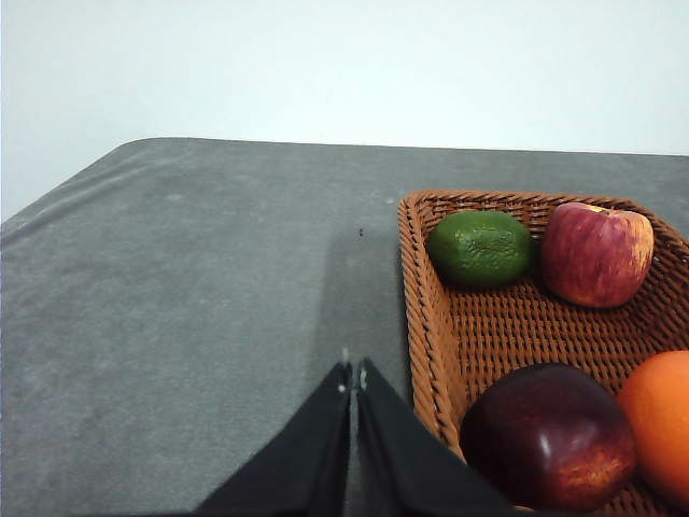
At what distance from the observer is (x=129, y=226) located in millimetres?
481

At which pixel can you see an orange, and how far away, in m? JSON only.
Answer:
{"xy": [662, 421], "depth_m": 0.206}

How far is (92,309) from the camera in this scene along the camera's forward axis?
35.9 centimetres

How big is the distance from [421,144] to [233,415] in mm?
555

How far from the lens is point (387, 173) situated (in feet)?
2.072

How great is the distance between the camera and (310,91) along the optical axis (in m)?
0.700

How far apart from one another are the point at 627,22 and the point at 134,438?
734 mm

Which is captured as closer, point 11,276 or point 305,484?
point 305,484

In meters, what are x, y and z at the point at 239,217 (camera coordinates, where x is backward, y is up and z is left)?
(-0.508, 0.042, 0.123)

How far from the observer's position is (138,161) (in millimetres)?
658

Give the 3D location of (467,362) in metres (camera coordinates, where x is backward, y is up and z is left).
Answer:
(-0.303, -0.065, -0.068)

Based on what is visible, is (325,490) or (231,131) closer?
(325,490)

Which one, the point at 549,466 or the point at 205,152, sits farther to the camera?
the point at 205,152

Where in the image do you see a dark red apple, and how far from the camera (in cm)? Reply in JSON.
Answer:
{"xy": [549, 436], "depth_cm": 19.0}

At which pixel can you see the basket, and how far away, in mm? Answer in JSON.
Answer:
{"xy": [431, 312], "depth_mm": 259}

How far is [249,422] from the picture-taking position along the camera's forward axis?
0.894 ft

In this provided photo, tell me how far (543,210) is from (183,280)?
298mm

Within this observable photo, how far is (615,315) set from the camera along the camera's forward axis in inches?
13.80

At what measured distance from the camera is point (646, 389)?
220mm
